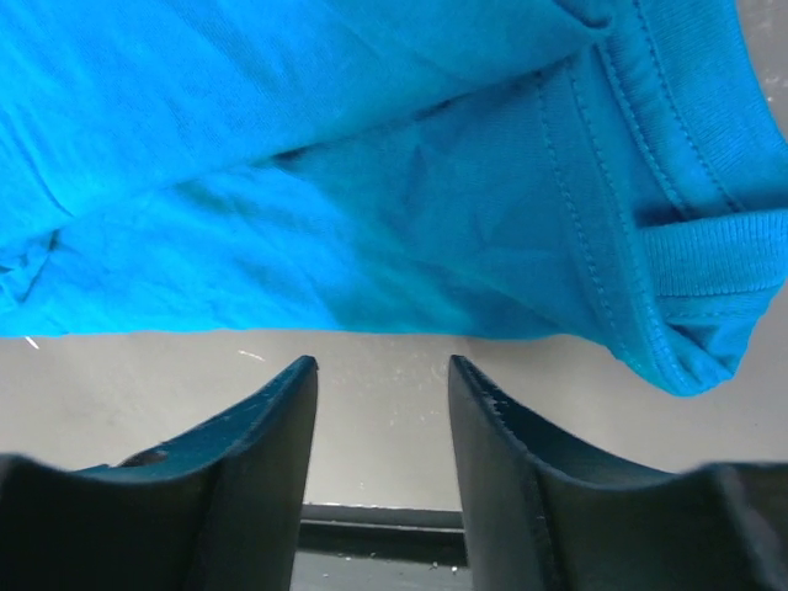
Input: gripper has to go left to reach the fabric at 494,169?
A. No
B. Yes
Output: A
